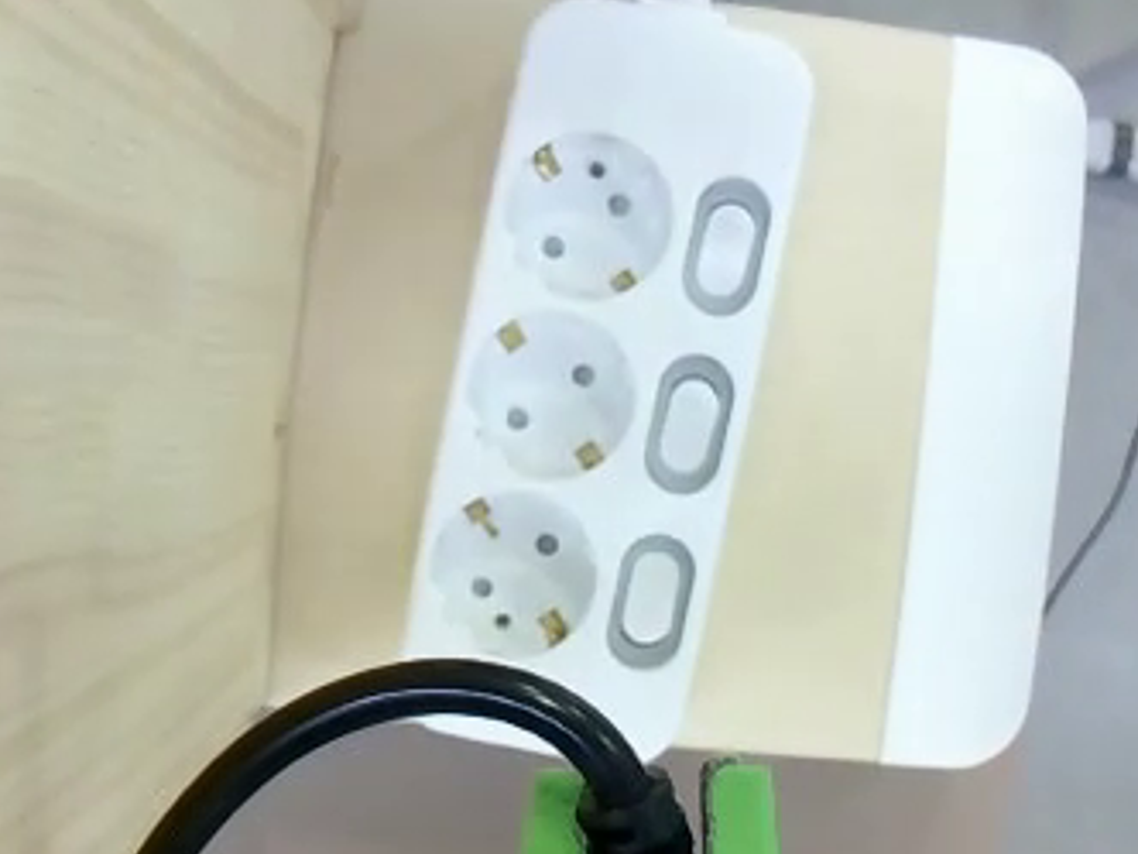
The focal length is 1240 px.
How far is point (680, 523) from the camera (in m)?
0.289
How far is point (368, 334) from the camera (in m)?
0.323
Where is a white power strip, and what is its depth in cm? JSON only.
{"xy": [642, 193], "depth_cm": 28.3}
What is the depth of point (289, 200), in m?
0.286
